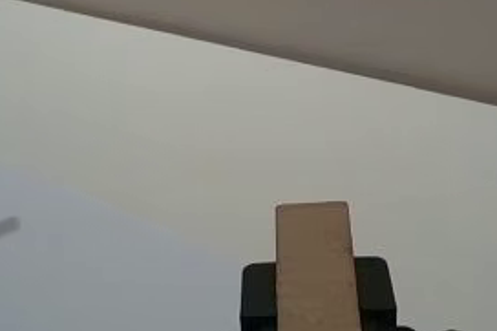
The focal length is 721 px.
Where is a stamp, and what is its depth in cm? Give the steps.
Pixel: (313, 255)
Opposite edges: (277, 318), (360, 315)
Apparent span = √((360 - 277)² + (318 - 315)²) = 83 px
Physical span ≈ 1.7 cm
Distance from the camera = focal length × physical span / apparent span = 721 × 1.7 / 83 = 14.8 cm
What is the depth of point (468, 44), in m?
0.41
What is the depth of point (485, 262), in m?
0.32
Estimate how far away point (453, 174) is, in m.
0.37
